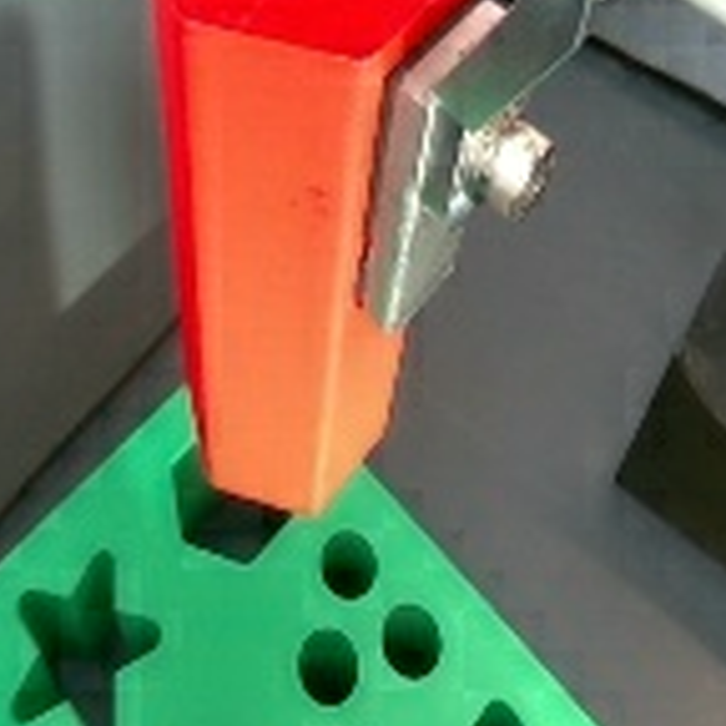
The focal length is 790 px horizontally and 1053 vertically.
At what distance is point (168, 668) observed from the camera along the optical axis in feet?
0.928

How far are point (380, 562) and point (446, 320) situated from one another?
0.151 meters

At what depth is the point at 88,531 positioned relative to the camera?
304 millimetres

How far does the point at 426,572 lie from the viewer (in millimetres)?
310

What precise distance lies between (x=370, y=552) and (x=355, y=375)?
0.570ft

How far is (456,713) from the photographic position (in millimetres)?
287

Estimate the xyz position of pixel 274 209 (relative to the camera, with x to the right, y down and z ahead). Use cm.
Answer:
(-1.4, -1.8, 12.2)

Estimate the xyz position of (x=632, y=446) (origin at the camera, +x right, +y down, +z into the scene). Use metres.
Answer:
(0.120, 0.028, 0.379)

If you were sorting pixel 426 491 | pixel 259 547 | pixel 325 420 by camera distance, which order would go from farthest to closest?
pixel 426 491 → pixel 259 547 → pixel 325 420

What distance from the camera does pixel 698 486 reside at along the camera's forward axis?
36.6cm

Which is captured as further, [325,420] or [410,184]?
[325,420]

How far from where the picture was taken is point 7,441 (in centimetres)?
35.1

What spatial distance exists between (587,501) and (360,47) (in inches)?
12.32

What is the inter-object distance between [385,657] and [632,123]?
0.326 meters

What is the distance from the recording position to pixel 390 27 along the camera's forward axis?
10.9cm

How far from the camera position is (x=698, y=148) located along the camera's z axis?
1.685 feet

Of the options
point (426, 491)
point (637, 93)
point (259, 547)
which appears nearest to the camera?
point (259, 547)

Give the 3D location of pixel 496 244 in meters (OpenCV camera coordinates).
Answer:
(0.074, -0.051, 0.464)

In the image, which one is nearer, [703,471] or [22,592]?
[22,592]

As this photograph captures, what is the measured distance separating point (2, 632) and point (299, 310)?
211 mm

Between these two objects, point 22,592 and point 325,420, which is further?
point 22,592

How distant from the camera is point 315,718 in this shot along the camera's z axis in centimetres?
28.0

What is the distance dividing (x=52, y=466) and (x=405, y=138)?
31.0cm
